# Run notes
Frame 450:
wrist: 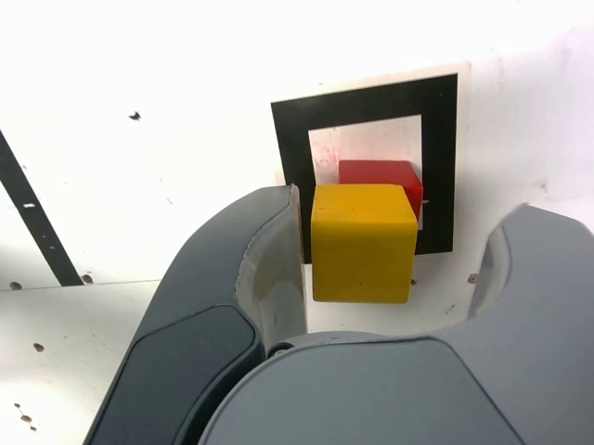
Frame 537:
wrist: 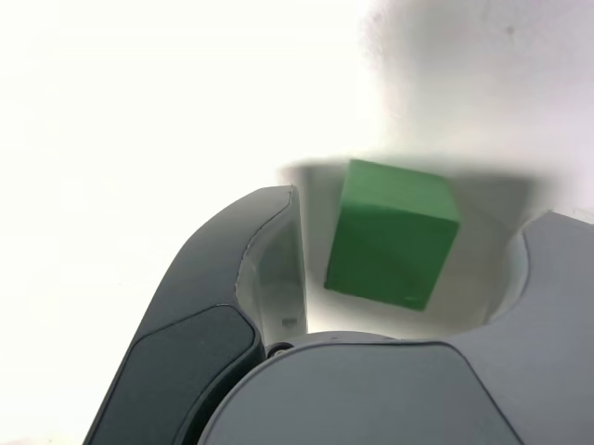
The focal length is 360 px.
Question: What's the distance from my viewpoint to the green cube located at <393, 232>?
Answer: approximately 12.0 cm

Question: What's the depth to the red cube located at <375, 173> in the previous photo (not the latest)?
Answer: approximately 19.3 cm

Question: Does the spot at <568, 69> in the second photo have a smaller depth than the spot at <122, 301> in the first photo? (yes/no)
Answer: yes

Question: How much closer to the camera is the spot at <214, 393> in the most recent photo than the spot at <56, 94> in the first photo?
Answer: 14.7 cm

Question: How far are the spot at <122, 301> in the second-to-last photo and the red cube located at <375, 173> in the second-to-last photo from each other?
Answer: approximately 21.4 cm

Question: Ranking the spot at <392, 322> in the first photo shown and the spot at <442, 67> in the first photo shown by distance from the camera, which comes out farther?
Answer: the spot at <392, 322> in the first photo shown

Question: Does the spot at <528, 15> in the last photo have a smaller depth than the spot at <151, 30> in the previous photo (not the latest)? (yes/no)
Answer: yes

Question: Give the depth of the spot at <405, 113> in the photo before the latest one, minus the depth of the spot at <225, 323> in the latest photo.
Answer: 12.2 cm

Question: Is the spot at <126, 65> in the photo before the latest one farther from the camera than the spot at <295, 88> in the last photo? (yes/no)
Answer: yes

